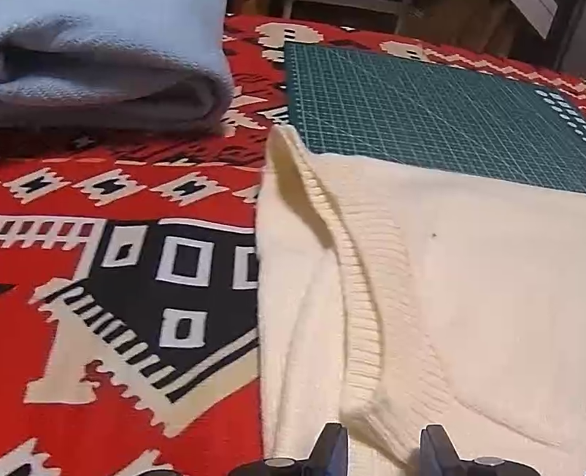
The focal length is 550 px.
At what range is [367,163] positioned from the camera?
0.942ft

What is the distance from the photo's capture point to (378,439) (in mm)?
160

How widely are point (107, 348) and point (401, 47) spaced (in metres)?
0.469

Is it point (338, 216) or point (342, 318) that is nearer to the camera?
point (342, 318)

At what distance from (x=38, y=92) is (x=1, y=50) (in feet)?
0.110

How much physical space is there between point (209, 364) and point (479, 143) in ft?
0.895

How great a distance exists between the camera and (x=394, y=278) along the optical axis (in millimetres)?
221

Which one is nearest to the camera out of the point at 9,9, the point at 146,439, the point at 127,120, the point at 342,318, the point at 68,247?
the point at 146,439

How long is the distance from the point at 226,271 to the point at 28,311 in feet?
0.289

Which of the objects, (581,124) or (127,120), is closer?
(127,120)

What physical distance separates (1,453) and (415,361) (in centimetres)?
15.1

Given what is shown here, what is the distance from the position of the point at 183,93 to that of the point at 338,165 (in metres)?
0.111

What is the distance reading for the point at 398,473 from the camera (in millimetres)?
155

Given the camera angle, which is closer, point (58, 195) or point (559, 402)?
point (559, 402)

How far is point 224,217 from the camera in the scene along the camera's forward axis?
0.268 meters

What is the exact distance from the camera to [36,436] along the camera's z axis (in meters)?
0.162

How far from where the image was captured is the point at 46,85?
271mm

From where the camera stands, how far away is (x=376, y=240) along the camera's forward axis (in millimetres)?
237

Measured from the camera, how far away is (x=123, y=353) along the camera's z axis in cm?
19.5

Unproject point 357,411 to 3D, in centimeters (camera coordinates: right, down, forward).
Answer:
(2.0, 5.5, 16.6)

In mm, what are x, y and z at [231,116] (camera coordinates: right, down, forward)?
(-42, -80, 353)

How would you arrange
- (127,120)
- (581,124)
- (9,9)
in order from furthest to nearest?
(581,124)
(127,120)
(9,9)

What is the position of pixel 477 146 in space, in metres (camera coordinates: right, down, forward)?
(0.131, -0.069, 0.375)
